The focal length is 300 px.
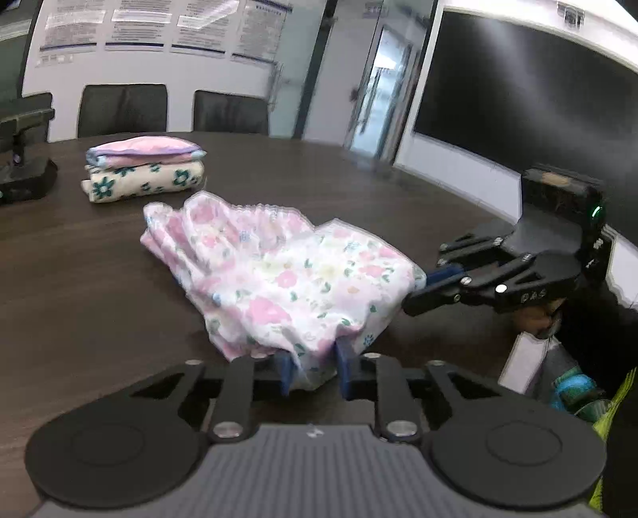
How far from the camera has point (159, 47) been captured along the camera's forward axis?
199.7cm

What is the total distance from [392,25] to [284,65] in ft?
4.506

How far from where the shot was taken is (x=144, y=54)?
76.53 inches

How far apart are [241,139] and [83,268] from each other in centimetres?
93.6

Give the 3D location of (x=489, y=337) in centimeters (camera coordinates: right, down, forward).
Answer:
(18.6, 7.2, 28.1)

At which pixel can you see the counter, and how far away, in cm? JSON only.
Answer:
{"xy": [80, 287], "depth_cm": 19.5}

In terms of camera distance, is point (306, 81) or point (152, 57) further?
point (306, 81)

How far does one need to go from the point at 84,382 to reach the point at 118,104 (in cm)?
151.9

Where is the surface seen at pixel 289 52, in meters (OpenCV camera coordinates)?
(-0.330, -2.635, 2.908)

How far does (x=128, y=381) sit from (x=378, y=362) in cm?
14.7

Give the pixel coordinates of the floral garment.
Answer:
[295,275]

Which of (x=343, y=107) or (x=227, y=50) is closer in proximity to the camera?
(x=227, y=50)

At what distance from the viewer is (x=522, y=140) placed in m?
1.735

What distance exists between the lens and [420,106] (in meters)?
2.366

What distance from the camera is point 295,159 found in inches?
33.85

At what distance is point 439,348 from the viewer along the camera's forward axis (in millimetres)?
248

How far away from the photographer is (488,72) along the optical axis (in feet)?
5.790

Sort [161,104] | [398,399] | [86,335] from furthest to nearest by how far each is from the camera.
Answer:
[161,104] > [86,335] > [398,399]

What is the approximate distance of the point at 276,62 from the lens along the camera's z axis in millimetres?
2899
